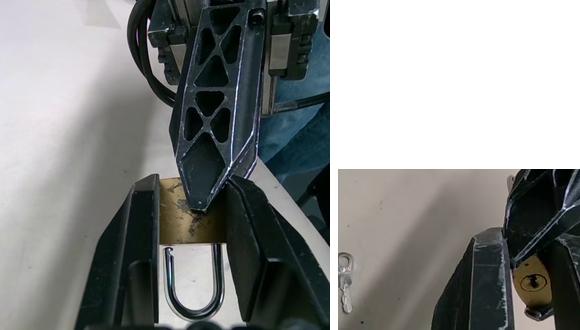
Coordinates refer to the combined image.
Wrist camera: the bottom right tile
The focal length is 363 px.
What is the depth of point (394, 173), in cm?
20.0
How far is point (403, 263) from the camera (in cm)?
19.0
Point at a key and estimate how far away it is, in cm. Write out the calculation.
Position in the image: (344, 277)
Edges: (343, 252), (343, 311)
Size in pixels = 311 − 252 = 59 px
Physical size ≈ 2.6 cm
Distance from the camera = focal length × physical size ÷ size in pixels = 363 × 2.6 ÷ 59 = 16.0 cm
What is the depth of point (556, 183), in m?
0.10
